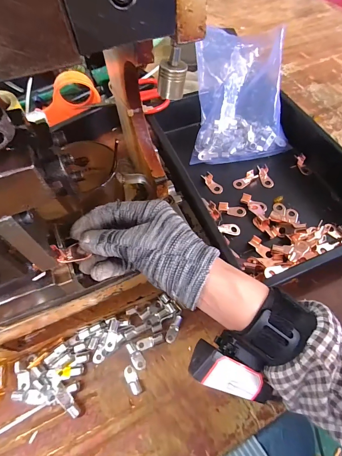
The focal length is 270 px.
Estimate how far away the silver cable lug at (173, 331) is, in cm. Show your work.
Edges: (177, 315), (168, 343)
Physical span ≈ 3.6 cm
Apparent span = √((177 - 168)² + (343 - 315)²) = 29 px
Depth = focal length · physical span / apparent span = 270 · 3.6 / 29 = 33.5 cm
